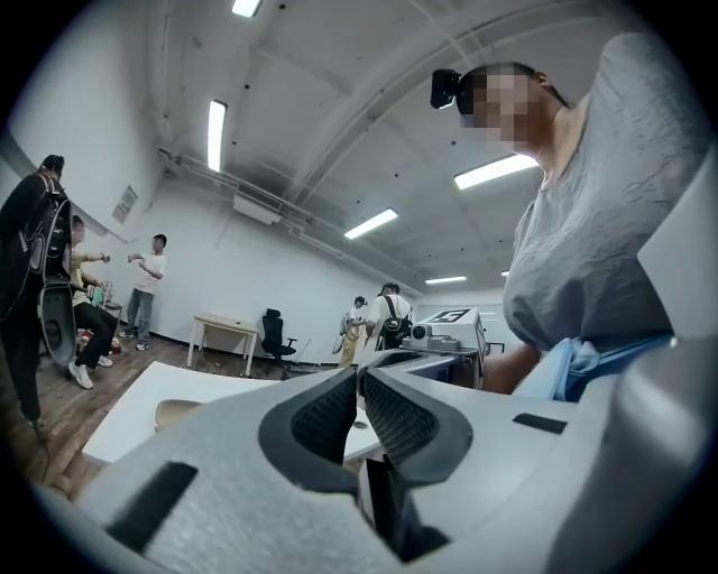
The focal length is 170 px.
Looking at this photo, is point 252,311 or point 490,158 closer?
point 490,158

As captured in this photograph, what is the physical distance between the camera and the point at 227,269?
9.473 ft

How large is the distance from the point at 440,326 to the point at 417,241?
15.310ft

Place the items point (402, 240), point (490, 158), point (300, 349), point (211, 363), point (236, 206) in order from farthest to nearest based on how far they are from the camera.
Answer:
point (402, 240) → point (300, 349) → point (236, 206) → point (211, 363) → point (490, 158)

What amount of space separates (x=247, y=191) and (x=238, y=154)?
72.5cm

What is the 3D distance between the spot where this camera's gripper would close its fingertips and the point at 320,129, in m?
2.793

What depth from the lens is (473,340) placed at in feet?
0.556

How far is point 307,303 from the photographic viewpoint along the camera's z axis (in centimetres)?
389.1

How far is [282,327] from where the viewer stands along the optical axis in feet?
10.913

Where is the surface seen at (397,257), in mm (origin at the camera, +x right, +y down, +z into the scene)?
(1316, -935, 5577)

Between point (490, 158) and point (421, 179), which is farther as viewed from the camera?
point (421, 179)

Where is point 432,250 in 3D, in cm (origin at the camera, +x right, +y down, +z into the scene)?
(218.6, -102.2, 472.9)

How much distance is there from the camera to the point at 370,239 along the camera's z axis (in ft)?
15.808

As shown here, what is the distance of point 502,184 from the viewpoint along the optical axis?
6.865 feet

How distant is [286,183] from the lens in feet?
9.349

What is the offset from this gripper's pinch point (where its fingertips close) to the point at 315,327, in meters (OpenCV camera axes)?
(-1.040, 0.986, 3.837)

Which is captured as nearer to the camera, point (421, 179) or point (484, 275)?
point (421, 179)

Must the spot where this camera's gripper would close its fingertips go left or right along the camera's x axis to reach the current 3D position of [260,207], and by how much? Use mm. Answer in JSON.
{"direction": "left", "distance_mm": 1800}

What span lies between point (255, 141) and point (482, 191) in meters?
3.907

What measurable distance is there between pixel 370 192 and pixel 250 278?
298.6 centimetres

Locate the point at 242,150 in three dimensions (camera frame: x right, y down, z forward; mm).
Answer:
(-1961, -2283, 2080)

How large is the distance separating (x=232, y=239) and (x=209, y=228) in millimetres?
550

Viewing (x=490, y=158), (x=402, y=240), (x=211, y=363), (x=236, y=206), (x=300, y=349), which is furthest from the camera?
(x=402, y=240)

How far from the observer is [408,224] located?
3825 millimetres

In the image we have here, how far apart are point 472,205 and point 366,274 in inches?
129.82

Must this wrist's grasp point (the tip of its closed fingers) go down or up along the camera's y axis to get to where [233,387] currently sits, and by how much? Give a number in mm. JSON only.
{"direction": "down", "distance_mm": 393}

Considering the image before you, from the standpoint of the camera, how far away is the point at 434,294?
5879 mm
